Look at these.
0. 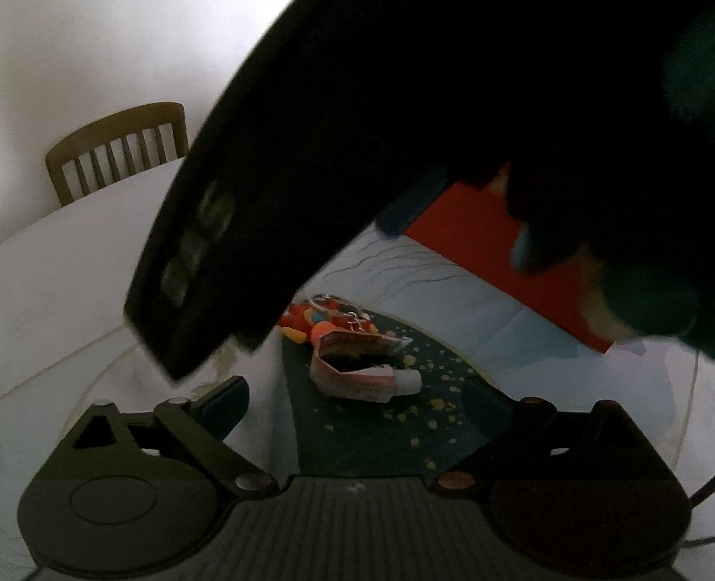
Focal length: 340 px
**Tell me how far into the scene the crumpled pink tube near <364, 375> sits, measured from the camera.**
145 mm.

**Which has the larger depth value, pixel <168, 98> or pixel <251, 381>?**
Pixel <168, 98>.

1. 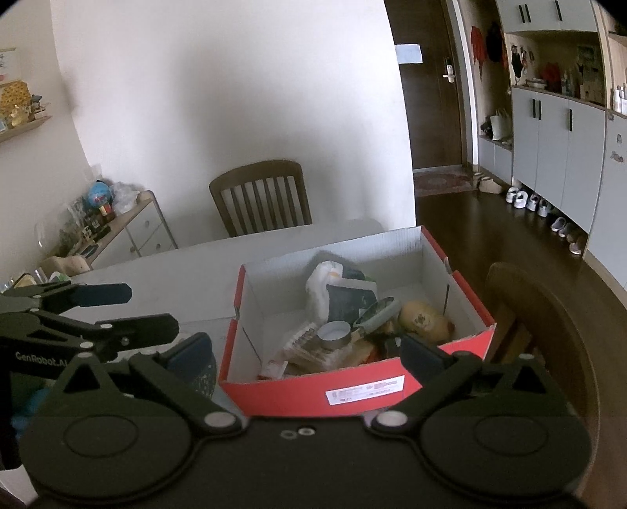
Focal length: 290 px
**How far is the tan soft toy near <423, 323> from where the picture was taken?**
345 mm.

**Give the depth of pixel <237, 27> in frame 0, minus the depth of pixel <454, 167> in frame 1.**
-1925 mm.

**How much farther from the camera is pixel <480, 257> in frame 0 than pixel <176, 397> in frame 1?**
161 mm.

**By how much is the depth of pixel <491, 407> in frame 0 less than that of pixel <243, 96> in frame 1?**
985 mm.

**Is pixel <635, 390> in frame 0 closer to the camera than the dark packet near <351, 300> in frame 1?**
Yep.

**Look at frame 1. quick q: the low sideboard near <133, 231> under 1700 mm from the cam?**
Yep.

